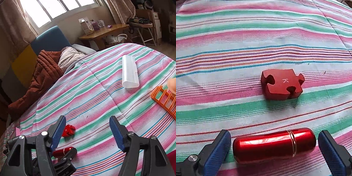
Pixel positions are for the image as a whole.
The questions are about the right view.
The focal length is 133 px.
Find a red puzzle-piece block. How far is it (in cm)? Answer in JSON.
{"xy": [282, 84], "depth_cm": 13.9}
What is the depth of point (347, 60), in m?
0.207
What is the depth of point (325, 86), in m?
0.169
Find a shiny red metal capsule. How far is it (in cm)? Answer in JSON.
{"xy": [274, 147], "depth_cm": 10.0}
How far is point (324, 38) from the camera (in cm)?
21.9
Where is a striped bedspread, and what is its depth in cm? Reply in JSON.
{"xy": [212, 34], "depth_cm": 16.6}
